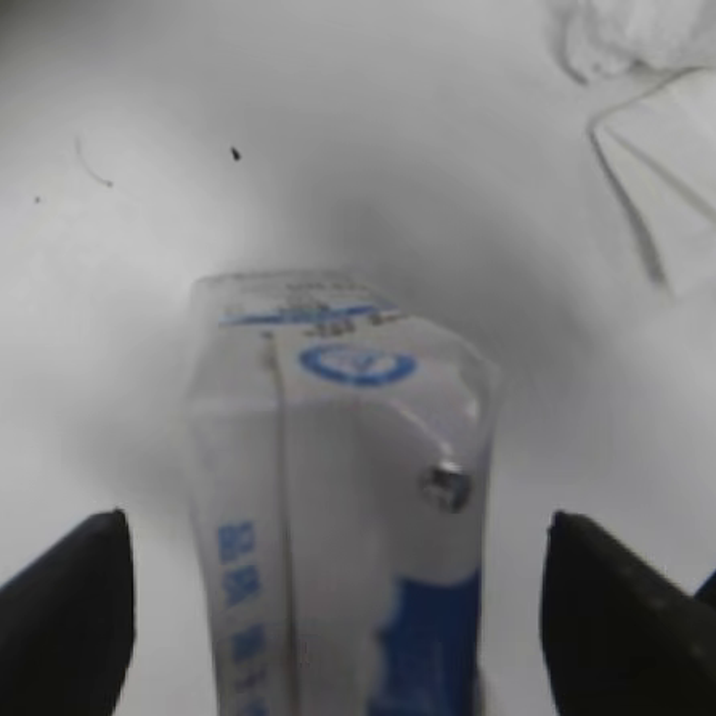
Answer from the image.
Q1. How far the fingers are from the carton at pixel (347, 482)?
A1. Around 3.8 cm

